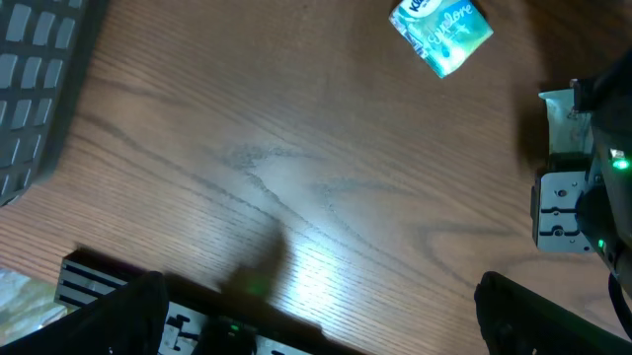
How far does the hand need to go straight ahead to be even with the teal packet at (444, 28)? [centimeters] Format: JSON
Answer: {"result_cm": 22.7}
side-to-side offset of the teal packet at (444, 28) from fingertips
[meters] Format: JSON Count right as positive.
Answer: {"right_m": 0.108}
